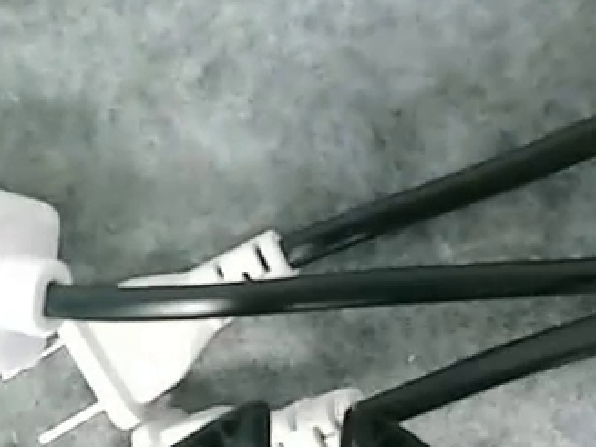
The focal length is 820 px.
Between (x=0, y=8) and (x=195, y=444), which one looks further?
(x=0, y=8)

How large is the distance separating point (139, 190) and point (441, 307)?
5.6 centimetres

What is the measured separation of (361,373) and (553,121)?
51 millimetres

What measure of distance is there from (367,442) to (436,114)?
0.052 metres

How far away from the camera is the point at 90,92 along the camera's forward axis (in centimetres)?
14.5

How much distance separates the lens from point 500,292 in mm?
116

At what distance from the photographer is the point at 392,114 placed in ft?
0.433

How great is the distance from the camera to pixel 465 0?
12.7 cm

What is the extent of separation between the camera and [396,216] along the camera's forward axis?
0.425 feet

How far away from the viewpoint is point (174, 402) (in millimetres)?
147

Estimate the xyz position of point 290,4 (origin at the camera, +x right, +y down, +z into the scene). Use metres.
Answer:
(-0.001, -0.034, 0.134)

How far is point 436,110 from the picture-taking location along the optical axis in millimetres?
130

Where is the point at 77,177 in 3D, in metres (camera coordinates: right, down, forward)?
(-0.038, -0.008, 0.147)

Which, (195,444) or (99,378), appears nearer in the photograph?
(195,444)

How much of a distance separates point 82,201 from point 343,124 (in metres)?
0.048

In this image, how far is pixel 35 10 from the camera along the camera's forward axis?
14.6 centimetres

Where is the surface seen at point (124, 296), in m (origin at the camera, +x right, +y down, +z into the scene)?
(-0.025, 0.011, 0.122)

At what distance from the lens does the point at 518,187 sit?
12.6cm

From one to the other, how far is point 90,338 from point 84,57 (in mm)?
47

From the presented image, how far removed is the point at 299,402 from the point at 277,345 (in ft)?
0.042
